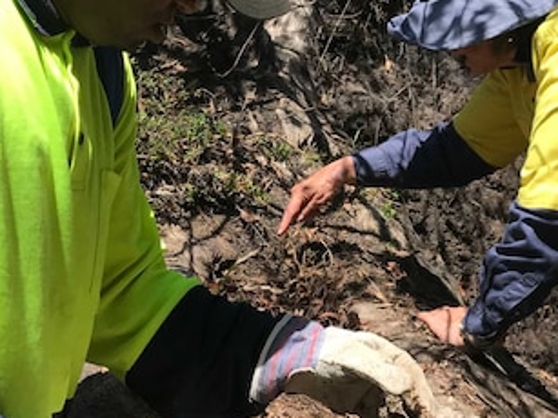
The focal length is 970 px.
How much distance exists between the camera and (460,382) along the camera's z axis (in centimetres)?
280

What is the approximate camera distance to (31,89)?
1354 mm

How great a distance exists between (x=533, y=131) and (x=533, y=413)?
1098mm

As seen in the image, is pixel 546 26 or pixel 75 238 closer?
pixel 75 238

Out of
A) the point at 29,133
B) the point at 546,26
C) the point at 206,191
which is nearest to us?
the point at 29,133

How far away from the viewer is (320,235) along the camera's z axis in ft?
12.9

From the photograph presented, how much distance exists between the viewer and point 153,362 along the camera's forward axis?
2.01 metres

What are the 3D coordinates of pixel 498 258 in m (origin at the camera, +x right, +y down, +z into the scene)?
(0.61, 0.14, 2.67)

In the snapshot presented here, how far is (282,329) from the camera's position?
2.02 metres

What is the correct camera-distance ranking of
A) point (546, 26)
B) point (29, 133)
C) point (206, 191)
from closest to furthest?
point (29, 133), point (546, 26), point (206, 191)

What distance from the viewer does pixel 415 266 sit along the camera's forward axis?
13.4 feet

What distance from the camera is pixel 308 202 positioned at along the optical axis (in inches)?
136

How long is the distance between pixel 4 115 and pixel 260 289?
227 centimetres

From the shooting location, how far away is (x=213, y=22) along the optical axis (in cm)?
478

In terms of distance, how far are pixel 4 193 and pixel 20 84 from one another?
0.49 ft

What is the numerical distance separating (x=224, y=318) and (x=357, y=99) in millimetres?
3016

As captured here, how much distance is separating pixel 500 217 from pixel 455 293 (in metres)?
0.78

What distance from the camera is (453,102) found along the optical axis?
16.2 ft

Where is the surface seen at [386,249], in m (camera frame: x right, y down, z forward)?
(0.45, 0.17, 4.08)

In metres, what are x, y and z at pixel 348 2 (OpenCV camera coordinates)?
(0.35, -1.05, 4.94)

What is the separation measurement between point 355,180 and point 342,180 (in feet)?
0.17

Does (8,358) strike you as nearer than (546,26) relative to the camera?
Yes
